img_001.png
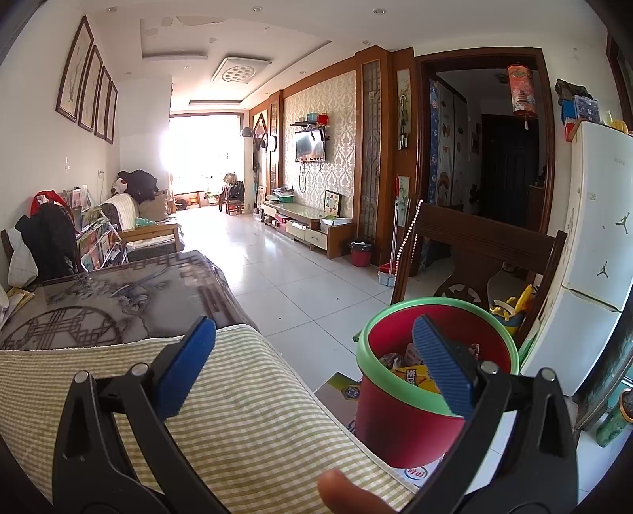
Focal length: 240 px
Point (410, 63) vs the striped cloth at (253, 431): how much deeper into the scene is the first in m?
1.5 metres
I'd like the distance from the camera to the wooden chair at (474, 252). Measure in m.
0.5 metres
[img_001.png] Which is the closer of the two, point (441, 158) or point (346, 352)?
point (346, 352)
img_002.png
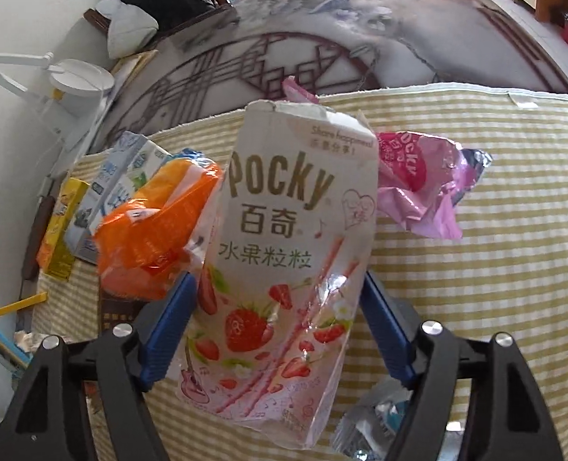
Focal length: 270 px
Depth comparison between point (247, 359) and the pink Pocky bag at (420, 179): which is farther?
the pink Pocky bag at (420, 179)
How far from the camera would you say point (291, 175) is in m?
0.1 metres
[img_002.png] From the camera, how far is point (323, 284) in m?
0.1 metres
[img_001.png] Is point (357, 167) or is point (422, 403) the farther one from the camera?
point (357, 167)
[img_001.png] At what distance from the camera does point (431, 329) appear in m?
0.1 metres
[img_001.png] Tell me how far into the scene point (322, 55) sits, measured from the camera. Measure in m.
2.3 metres
